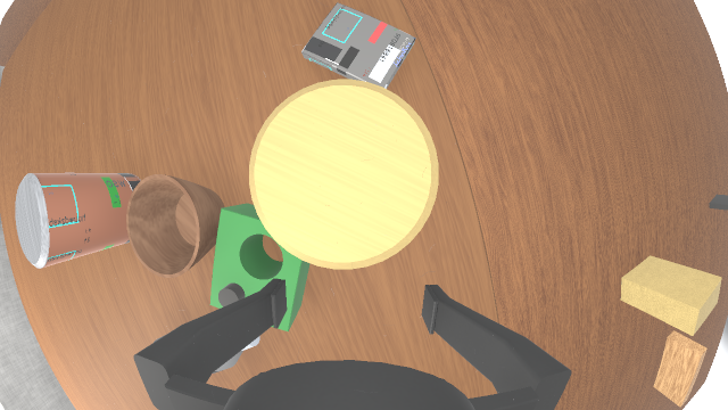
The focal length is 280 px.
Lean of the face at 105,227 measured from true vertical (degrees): 0
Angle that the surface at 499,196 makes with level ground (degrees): 0
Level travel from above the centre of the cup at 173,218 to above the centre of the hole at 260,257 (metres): 0.074
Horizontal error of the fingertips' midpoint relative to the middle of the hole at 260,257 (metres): 0.062
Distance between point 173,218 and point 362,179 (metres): 0.193
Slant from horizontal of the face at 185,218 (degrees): 0
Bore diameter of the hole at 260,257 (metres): 0.030
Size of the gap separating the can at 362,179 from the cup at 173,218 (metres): 0.060
